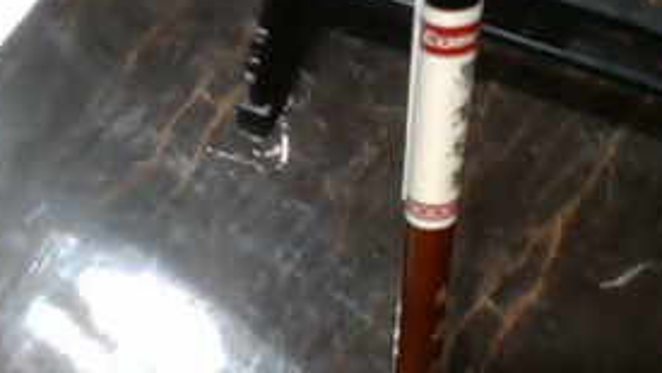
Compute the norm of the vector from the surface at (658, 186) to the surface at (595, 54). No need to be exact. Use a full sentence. The surface at (658, 186) and the surface at (595, 54) are 10 cm apart.
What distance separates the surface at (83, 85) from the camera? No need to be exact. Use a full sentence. The range from the camera to the surface at (83, 85) is 46 cm.
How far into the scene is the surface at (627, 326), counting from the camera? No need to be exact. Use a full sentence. Along the camera's viewing axis, the surface at (627, 326) is 46 cm out.
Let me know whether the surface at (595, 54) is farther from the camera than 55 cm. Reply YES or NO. NO.
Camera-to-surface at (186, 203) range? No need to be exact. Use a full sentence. The distance between the camera and the surface at (186, 203) comes out to 46 cm.
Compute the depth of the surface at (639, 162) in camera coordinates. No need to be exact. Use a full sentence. Looking through the camera, the surface at (639, 162) is about 47 cm away.
